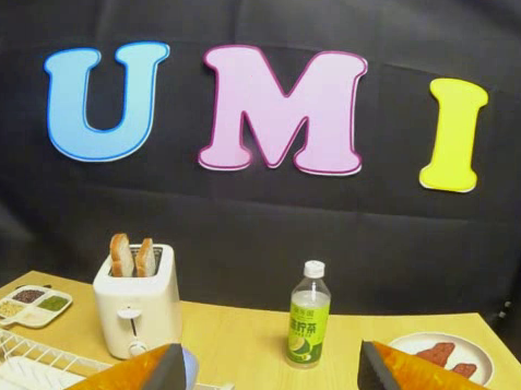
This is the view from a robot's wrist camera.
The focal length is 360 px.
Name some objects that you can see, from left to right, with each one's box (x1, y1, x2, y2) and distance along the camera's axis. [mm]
blue letter u: [45, 42, 170, 162], 683 mm
white toaster: [93, 244, 181, 359], 452 mm
bread slice: [110, 233, 135, 277], 522 mm
pink letter m: [198, 45, 367, 176], 695 mm
green bottle: [286, 260, 331, 368], 490 mm
white plate: [390, 332, 494, 386], 524 mm
yellow letter i: [419, 78, 488, 192], 719 mm

